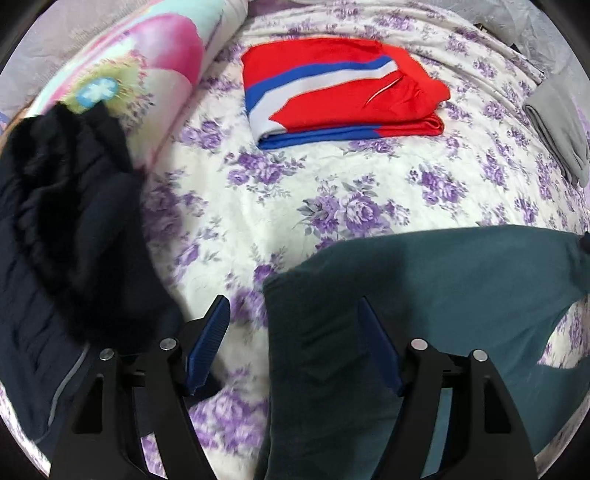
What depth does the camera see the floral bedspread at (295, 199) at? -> about 16.4 cm
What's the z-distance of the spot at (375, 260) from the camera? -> about 13.4 cm
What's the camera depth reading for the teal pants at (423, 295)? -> about 12.9 cm
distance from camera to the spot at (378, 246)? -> about 13.7 cm
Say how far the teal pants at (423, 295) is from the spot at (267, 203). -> about 12.7 cm
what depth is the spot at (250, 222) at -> about 15.8 cm
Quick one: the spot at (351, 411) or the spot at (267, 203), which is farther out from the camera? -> the spot at (267, 203)
